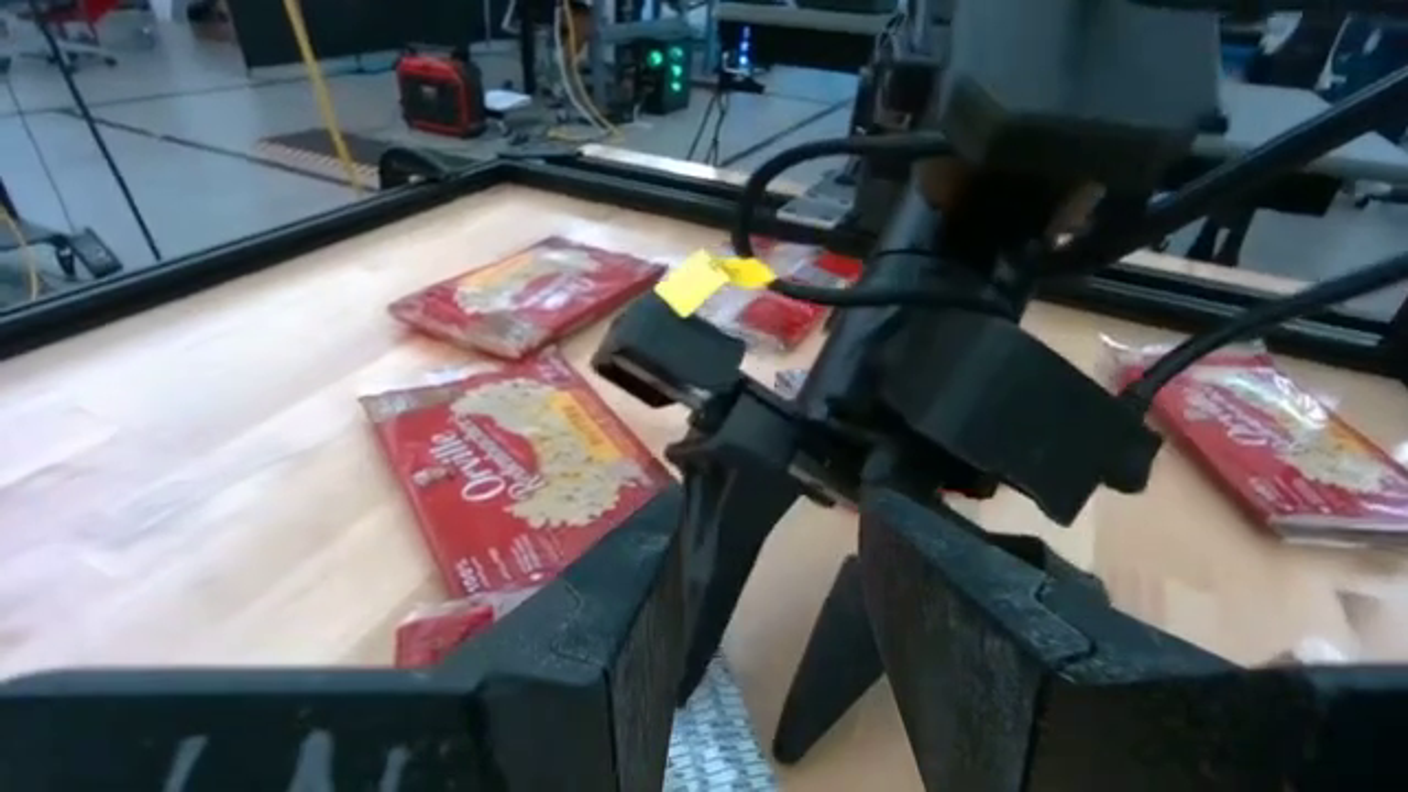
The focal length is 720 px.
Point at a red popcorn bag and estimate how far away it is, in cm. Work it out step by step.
Pixel: (524, 471)
Edges: (415, 508), (612, 414)
Apparent size = √((612 - 415)² + (508 - 414)²) = 218 px
Actual size ≈ 9.6 cm
Distance = focal length · actual size / apparent size = 720 · 9.6 / 218 = 31.7 cm
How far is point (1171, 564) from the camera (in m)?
0.302
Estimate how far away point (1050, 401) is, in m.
0.167
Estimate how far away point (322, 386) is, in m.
0.374
